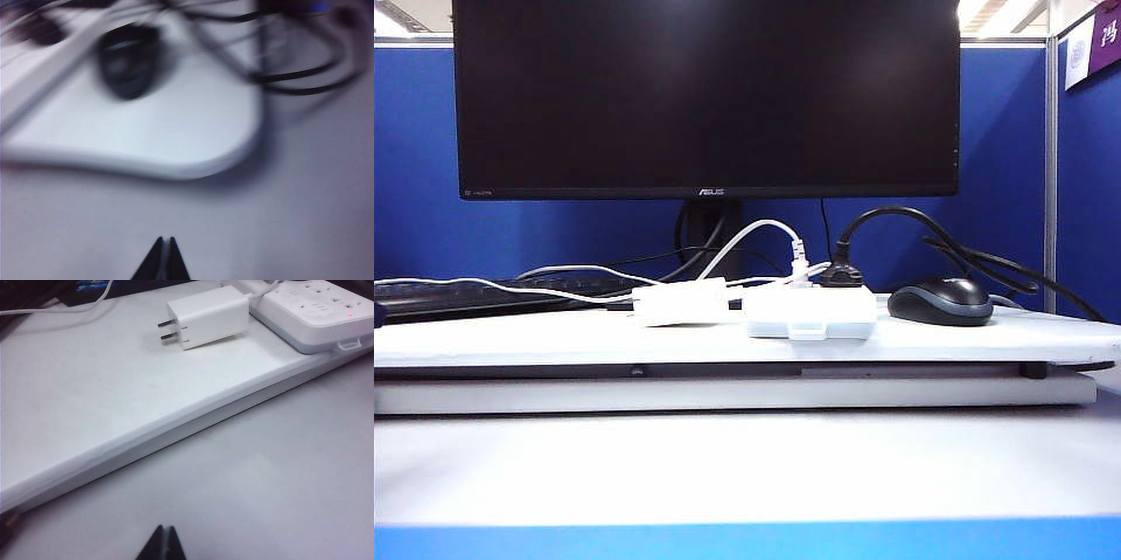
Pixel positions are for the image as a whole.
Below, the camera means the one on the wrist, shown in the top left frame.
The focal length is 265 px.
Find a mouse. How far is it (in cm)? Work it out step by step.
Location: (127, 62)
Opposite edges: (98, 70), (162, 53)
Apparent size = √((162 - 98)² + (70 - 53)²) = 66 px
Real size ≈ 5.8 cm
Depth = focal length × real size / apparent size = 265 × 5.8 / 66 = 23.3 cm
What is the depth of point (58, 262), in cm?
18.5
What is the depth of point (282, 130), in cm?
25.6
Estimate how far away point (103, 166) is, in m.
0.187
